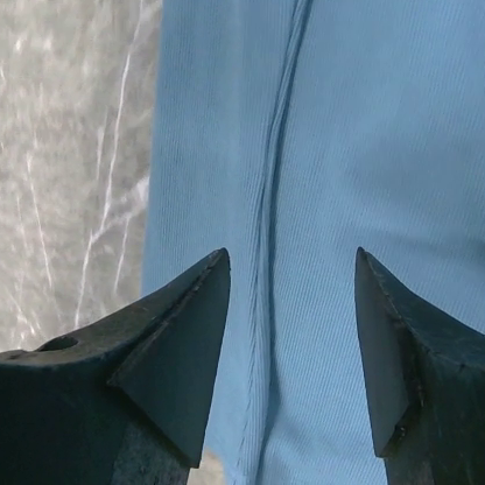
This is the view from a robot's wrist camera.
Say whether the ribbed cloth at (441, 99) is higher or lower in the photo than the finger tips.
Higher.

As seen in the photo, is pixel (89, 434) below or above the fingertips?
Below.

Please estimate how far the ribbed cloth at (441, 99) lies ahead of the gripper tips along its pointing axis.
About 59 millimetres.

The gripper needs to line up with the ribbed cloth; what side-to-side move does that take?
Right: 55 millimetres.

